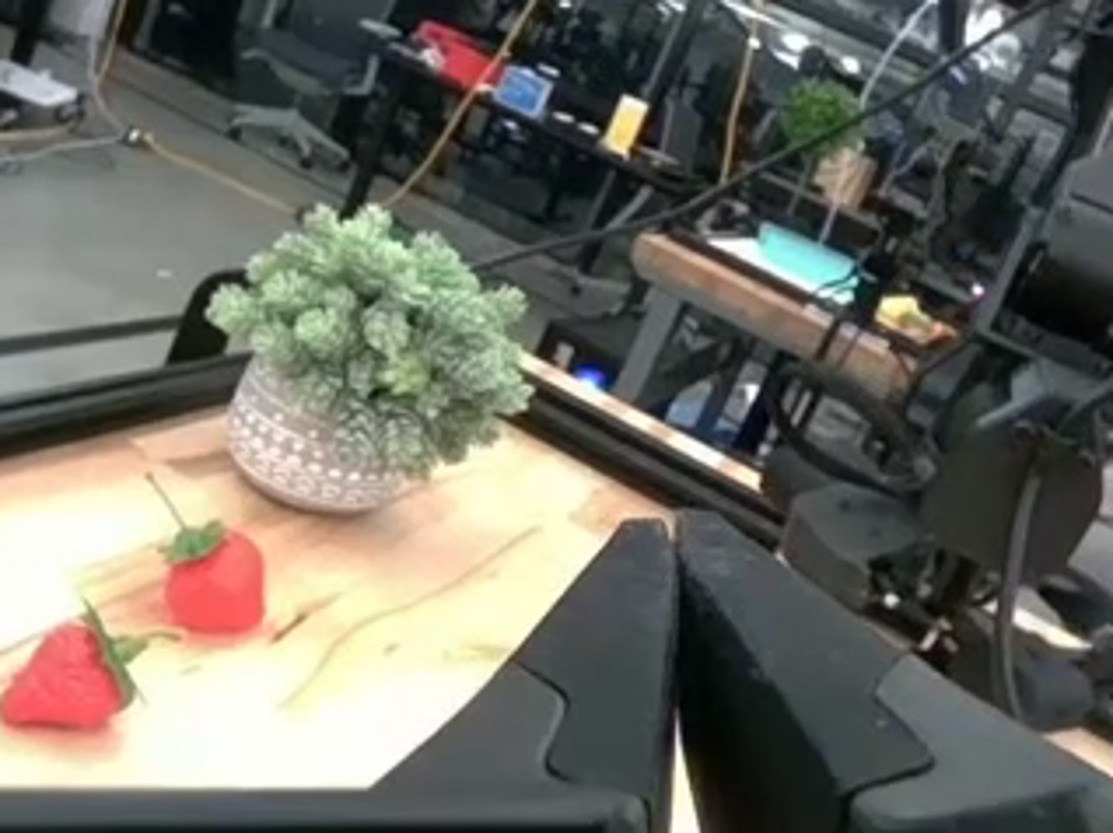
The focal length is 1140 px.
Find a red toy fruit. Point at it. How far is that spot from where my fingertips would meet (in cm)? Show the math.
Where the fingertips would meet: pixel (665, 567), depth ≈ 11.0 cm
Red toy fruit: pixel (71, 691), depth ≈ 34.3 cm
Ahead = object depth − fingertip depth = 34.3 − 11.0 = 23.3 cm
Right of the fingertips ≈ -15.9 cm
Down from the fingertips ≈ 7.9 cm
Straight-line distance = √(ahead² + right² + down²) = √(23.3² + (-15.9)² + 7.9²) = 29.3 cm
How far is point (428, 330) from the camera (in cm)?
51.7
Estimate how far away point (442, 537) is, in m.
0.588
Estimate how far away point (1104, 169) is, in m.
0.493
